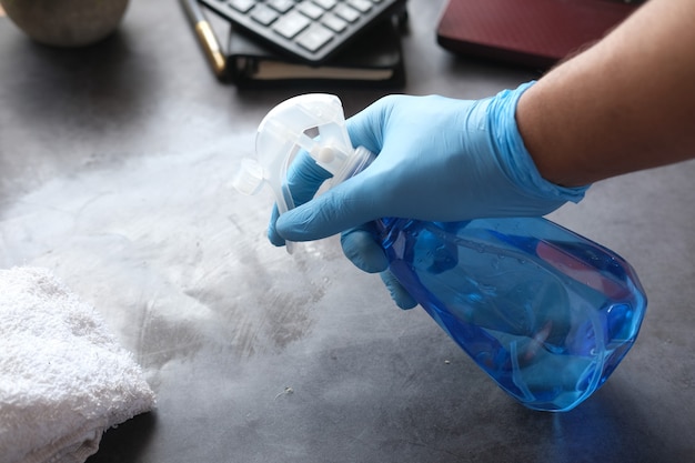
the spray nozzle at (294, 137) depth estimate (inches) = 24.3
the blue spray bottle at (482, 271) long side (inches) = 9.4
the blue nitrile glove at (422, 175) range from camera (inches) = 24.2
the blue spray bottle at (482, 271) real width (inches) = 3.0
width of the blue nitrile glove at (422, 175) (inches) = 4.5
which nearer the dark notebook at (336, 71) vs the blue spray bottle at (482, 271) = blue spray bottle
